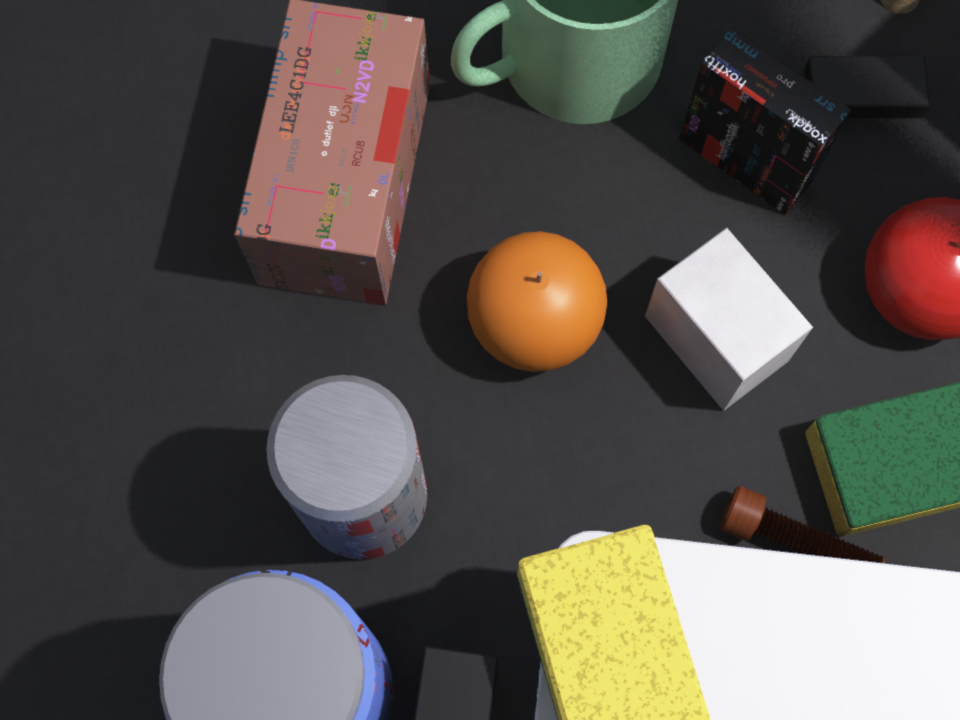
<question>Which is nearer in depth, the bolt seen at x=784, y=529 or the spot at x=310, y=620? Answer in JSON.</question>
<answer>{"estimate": "spot at x=310, y=620"}</answer>
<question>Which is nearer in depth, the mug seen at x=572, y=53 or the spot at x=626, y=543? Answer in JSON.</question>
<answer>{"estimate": "spot at x=626, y=543"}</answer>
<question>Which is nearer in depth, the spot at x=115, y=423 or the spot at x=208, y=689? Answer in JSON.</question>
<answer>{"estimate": "spot at x=208, y=689"}</answer>
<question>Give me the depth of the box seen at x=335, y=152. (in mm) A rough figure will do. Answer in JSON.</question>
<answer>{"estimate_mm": 720}</answer>
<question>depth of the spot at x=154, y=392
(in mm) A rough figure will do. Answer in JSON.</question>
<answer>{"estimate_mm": 766}</answer>
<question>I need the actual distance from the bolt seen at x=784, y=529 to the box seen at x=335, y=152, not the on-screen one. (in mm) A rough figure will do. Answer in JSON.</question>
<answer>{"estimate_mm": 294}</answer>
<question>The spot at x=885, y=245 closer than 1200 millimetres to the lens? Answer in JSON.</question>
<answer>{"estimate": true}</answer>
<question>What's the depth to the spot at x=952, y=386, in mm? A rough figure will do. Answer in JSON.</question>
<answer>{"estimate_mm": 731}</answer>
